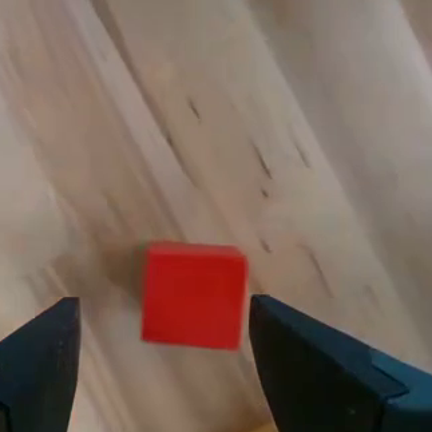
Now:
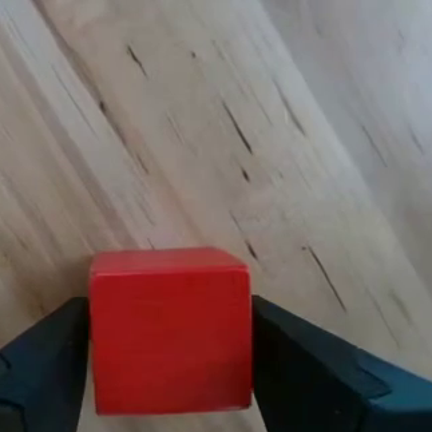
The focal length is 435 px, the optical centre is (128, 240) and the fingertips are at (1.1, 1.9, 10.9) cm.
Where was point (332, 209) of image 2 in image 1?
[326, 223]
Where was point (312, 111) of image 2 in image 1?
[316, 152]
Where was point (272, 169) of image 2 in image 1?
[284, 191]
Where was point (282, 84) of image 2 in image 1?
[296, 132]
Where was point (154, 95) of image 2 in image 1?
[205, 135]
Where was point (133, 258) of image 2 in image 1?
[176, 247]
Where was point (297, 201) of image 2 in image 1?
[301, 215]
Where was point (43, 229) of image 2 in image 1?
[121, 219]
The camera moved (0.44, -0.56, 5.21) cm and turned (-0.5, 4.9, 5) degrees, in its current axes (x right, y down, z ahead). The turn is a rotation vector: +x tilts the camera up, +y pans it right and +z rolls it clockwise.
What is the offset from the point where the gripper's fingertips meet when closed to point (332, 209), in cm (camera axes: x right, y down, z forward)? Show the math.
Match in image 1: (326, 223)
Lens distortion: small
Corrected for the turn = (326, 223) rotated by (0.5, -4.9, -5) degrees = (281, 205)
Disparity in x = 281 − 332 = -51 px
Pixels from centre = 281 − 128 = 153 px
Depth = (focal length × move right − pixels from centre × move ahead) / disparity = (435 × 0.44 − 153 × 5.21) / (-51) = (191.4 − 797.13) / (-51) = -605.73 / (-51) = 11.9 cm
Right of the camera = (x − centre x) × depth / focal length = (332 − 128) × 11.9 / 435 = 5.6 cm
Down from the camera = (y − centre y) × depth / focal length = (209 − 240) × 11.9 / 435 = -0.8 cm
From the fingertips = (right, down, depth) − fingertips = (5.6, -0.8, 11.9) − (1.1, 1.9, 10.9) = (4.5, -2.7, 1.0) cm
Between the fingers? no
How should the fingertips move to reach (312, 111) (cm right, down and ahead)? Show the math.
Match in image 1: (316, 152)
Lens distortion: small
Corrected for the turn = (316, 152) rotated by (0.5, -4.9, -5) degrees = (266, 137)
Disparity in x = 266 − 312 = -46 px
Pixels from centre = 266 − 128 = 138 px
Depth = (focal length × move right − pixels from centre × move ahead) / disparity = (435 × 0.44 − 138 × 5.21) / (-46) = (191.4 − 718.98) / (-46) = -527.58 / (-46) = 11.5 cm
Right of the camera = (x − centre x) × depth / focal length = (312 − 128) × 11.5 / 435 = 4.9 cm
Down from the camera = (y − centre y) × depth / focal length = (111 − 240) × 11.5 / 435 = -3.4 cm
From the fingertips = (right, down, depth) − fingertips = (4.9, -3.4, 11.5) − (1.1, 1.9, 10.9) = (3.8, -5.3, 0.6) cm
Between the fingers? no
